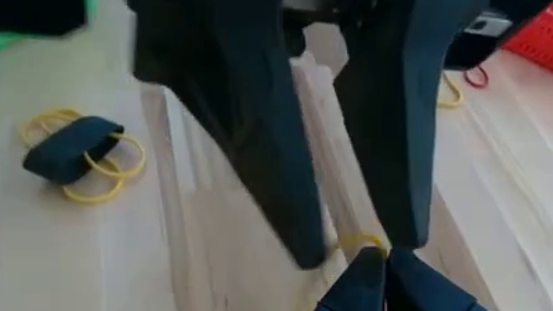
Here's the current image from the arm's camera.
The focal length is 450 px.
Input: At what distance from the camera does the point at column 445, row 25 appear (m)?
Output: The point at column 445, row 25 sits about 0.123 m away.
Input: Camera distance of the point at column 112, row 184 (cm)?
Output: 27.3 cm or so.
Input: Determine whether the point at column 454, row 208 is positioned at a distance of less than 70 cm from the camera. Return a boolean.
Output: true
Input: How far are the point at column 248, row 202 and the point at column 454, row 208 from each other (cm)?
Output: Best guess: 14.4 cm.
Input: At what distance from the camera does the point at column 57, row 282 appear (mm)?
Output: Around 233 mm.
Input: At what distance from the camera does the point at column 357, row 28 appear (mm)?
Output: About 149 mm from the camera.
